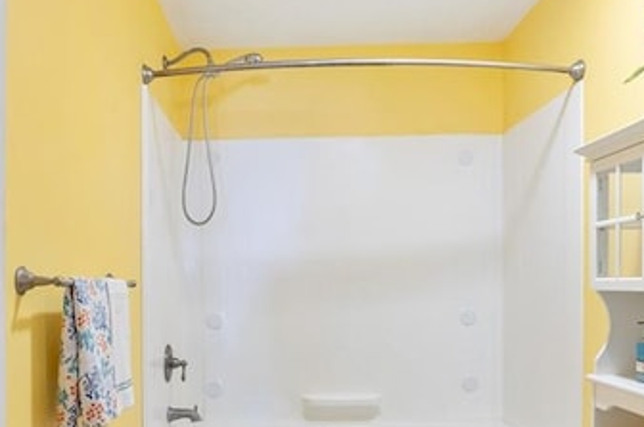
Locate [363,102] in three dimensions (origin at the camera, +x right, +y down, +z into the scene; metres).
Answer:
(0.21, -0.61, 3.14)

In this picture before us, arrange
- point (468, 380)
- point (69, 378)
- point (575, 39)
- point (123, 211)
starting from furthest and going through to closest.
point (468, 380) → point (575, 39) → point (123, 211) → point (69, 378)

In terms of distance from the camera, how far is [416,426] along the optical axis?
276 centimetres

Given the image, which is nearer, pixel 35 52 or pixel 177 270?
pixel 35 52

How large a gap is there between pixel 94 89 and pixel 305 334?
1.80 metres

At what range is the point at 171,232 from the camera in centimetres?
254

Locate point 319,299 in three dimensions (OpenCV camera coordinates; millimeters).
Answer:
(-27, 502, 2960)

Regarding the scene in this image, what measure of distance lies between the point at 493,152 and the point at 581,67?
2.67ft

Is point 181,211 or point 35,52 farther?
point 181,211

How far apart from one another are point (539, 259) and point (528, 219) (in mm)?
235

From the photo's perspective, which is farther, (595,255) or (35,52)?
(595,255)

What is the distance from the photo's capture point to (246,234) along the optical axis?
2.98 meters

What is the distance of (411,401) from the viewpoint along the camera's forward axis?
9.45 feet

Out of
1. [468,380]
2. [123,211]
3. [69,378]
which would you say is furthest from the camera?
[468,380]

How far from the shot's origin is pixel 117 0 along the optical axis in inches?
74.1

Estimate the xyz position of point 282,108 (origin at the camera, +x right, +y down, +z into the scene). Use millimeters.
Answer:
(-242, -580, 3086)

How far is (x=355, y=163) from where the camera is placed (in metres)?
3.10

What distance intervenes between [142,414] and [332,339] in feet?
4.14

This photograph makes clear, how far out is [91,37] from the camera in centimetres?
160

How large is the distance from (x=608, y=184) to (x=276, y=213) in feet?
5.50

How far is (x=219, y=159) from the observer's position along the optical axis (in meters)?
3.01

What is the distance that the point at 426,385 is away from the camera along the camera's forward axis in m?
2.90

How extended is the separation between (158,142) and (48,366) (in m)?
1.41
